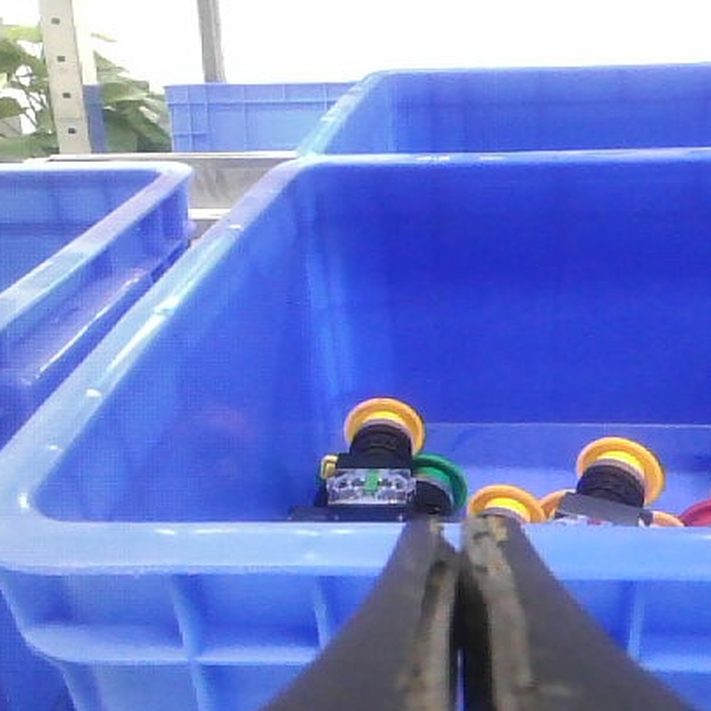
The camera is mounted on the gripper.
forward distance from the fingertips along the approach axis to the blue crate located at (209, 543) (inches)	2
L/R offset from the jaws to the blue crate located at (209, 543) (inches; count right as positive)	-2
